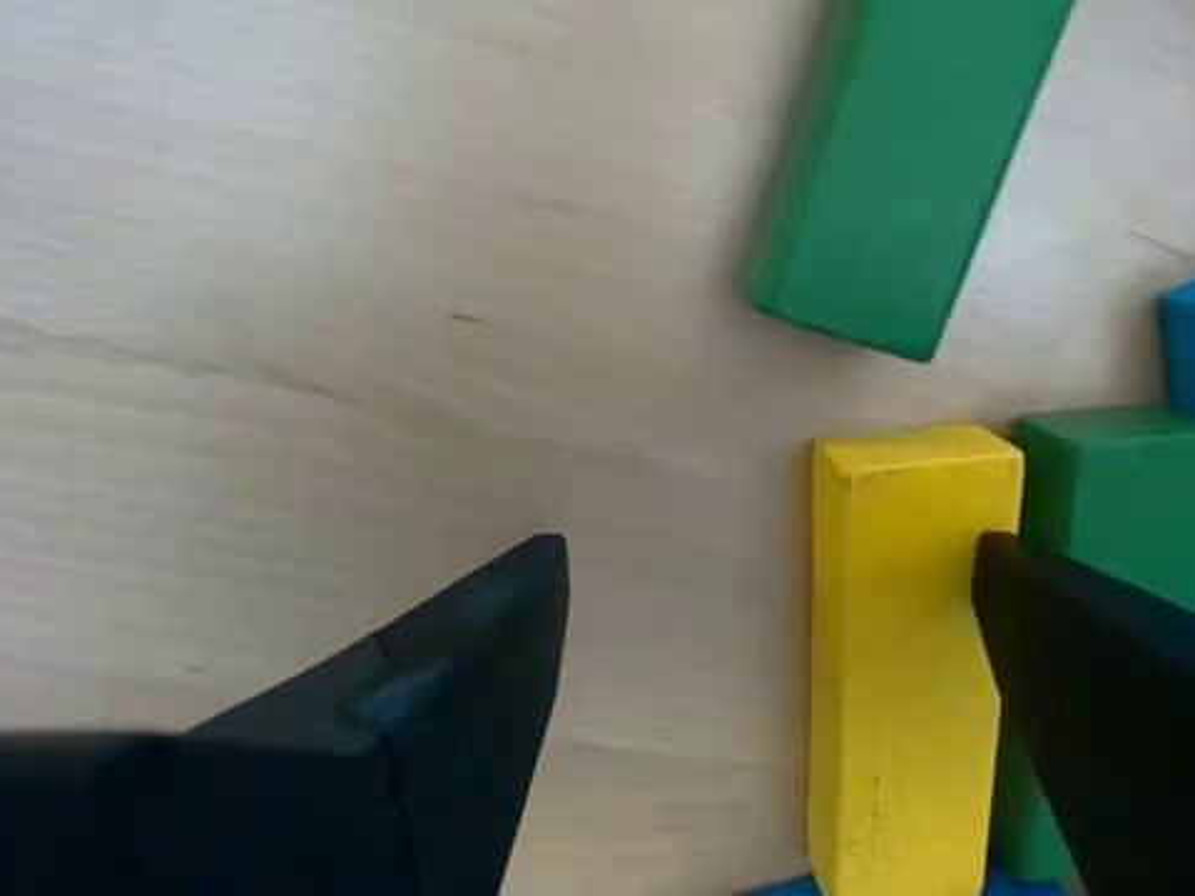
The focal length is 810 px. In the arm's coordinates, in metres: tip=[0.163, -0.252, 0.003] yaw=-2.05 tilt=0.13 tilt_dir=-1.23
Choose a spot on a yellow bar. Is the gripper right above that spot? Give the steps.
Yellow bar: at (907, 640)
Spot straight below the gripper: (754, 550)
Error right in the image ≈ 0.019 m
Error up in the image ≈ -0.009 m
Image right, in the arm's axes = (cos(yaw), sin(yaw)) = (cos(-2.05), sin(-2.05)) = (-0.461, -0.887)
Image up, in the arm's axes = (-sin(yaw), cos(yaw)) = (0.887, -0.461)
Move = error right × image right + error up × image up = 0.019 × (-0.461, -0.887) + (-0.009) × (0.887, -0.461) = (-0.017, -0.013) m
New position = tip + move = (0.163, -0.252) + (-0.017, -0.013) = (0.146, -0.265) m
Distance to move = √((-0.017)² + (-0.013)²) = 0.021 m
Lined up (within 0.02 m)? 0.021 ≥ 0.02, so no
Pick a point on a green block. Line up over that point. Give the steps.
Green block: at (1148, 506)
Spot straight below the gripper: (754, 550)
Error right in the image ≈ 0.052 m
Error up in the image ≈ 0.009 m
Image right, in the arm's axes = (cos(yaw), sin(yaw)) = (cos(-2.05), sin(-2.05)) = (-0.461, -0.887)
Image up, in the arm's axes = (-sin(yaw), cos(yaw)) = (0.887, -0.461)
Move = error right × image right + error up × image up = 0.052 × (-0.461, -0.887) + 0.009 × (0.887, -0.461) = (-0.016, -0.050) m
New position = tip + move = (0.163, -0.252) + (-0.016, -0.050) = (0.147, -0.302) m
Distance to move = √((-0.016)² + (-0.050)²) = 0.052 m
Lined up to begin with (within 0.02 m)? 0.052 ≥ 0.02, so no
